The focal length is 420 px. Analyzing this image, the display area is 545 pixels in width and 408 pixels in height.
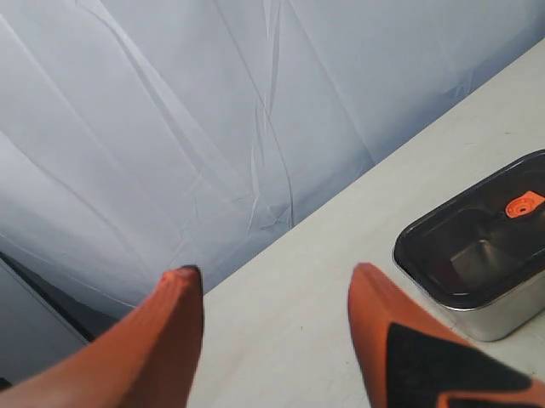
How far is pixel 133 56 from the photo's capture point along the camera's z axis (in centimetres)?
68.9

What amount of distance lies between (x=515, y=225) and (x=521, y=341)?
13.3 centimetres

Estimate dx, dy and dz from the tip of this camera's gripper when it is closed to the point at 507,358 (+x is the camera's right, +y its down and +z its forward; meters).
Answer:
(0.217, 0.129, 0.273)

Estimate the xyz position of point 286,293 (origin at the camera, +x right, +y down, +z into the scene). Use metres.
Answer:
(0.023, 0.169, 0.649)

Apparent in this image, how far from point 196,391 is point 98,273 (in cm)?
32.2

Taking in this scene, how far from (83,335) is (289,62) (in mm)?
858

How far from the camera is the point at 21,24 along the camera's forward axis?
0.625 m

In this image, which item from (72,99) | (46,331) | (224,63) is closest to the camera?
(72,99)

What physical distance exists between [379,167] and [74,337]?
0.871 m

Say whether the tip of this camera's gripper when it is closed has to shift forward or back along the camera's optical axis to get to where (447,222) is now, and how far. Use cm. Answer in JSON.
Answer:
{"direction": "forward", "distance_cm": 39.2}

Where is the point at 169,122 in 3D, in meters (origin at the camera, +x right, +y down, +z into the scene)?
(-0.179, -0.109, 0.739)

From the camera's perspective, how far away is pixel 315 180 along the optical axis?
87.1cm

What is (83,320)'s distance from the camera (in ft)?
3.528

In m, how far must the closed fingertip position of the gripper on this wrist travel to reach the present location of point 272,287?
0.577

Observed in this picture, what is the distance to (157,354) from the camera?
7.8 centimetres

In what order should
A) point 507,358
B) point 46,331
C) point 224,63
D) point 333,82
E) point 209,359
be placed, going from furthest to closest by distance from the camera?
1. point 46,331
2. point 333,82
3. point 224,63
4. point 209,359
5. point 507,358

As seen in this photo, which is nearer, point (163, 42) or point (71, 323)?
point (163, 42)

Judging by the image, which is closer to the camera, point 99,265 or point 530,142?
point 530,142

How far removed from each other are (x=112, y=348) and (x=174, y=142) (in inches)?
27.55

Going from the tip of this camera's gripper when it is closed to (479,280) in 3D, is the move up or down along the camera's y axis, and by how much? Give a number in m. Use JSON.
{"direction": "down", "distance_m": 0.075}

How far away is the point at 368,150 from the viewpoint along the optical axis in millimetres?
891

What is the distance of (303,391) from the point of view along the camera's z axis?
48.4 cm

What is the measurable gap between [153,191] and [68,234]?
160mm

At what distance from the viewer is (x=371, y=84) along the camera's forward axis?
2.794 ft

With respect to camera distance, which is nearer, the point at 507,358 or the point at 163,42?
the point at 507,358

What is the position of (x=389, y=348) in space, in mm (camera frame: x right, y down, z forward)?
(24, 34, 87)

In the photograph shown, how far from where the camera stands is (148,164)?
74.4 cm
